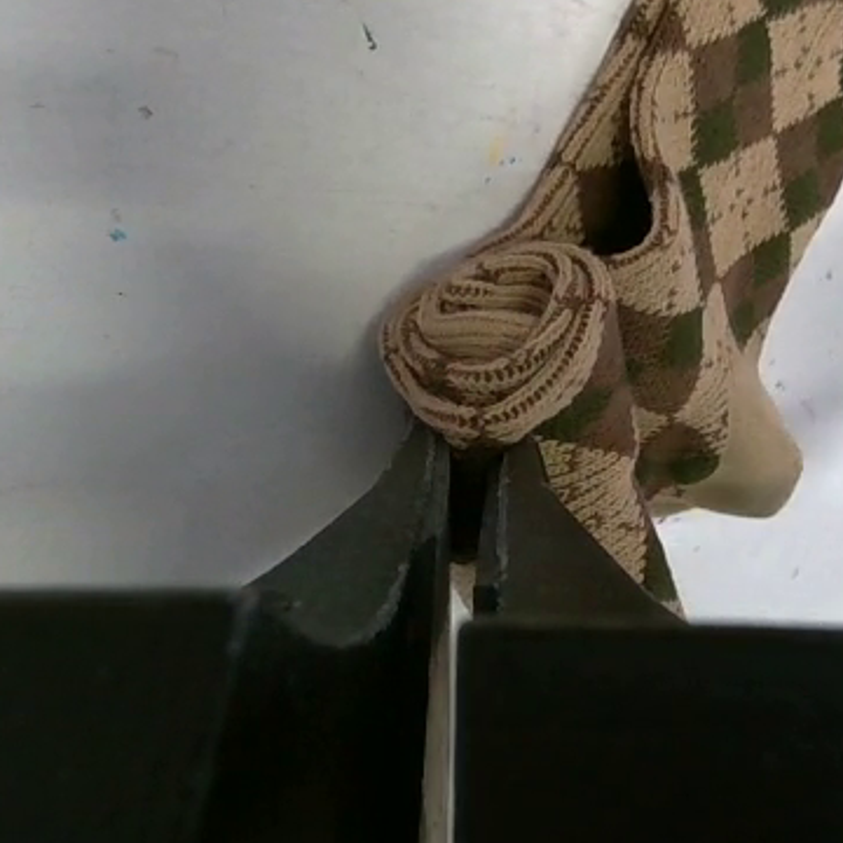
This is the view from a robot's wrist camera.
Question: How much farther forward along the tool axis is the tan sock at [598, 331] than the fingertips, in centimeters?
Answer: 1.1cm

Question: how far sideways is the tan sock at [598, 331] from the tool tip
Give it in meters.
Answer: right by 0.018m

